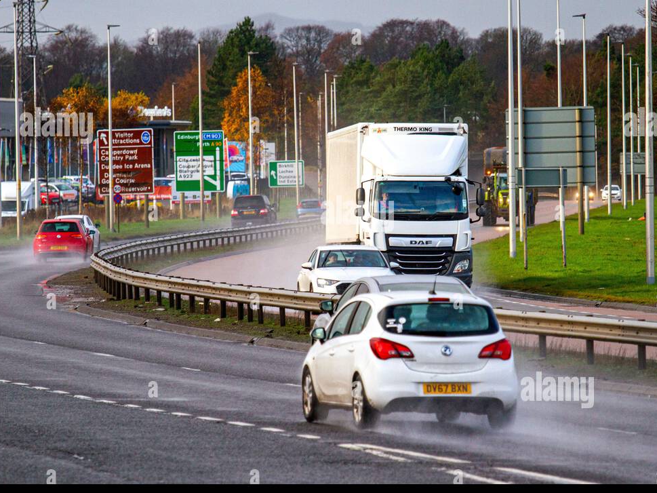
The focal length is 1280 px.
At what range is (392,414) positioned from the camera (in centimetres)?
1436

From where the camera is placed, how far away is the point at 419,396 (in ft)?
40.2

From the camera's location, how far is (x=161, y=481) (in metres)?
10.1

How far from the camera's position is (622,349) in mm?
20262

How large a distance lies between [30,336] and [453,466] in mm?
15452

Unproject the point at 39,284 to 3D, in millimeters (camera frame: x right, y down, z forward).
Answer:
(-8713, 1146, 38926)

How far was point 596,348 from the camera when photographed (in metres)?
21.0

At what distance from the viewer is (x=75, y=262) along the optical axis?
50.9 meters

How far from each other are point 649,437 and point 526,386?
4005mm

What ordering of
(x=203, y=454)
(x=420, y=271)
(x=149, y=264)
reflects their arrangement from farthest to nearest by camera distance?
(x=149, y=264) → (x=420, y=271) → (x=203, y=454)

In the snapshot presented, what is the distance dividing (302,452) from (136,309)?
18.7m

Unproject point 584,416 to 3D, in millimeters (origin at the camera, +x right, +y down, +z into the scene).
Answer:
(2812, 1872, 14060)

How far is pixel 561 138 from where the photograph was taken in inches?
1417

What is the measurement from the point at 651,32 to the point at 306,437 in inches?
925

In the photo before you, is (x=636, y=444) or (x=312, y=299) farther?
(x=312, y=299)

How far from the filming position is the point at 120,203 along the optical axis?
218 ft

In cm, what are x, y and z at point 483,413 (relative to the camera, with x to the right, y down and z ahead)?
(156, 169, 1293)

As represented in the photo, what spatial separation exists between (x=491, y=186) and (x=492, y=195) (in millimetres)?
1994

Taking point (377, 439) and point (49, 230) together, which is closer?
point (377, 439)

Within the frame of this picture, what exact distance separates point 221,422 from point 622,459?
4.50 metres

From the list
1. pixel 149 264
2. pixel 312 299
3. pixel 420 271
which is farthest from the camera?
pixel 149 264

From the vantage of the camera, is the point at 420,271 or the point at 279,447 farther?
the point at 420,271
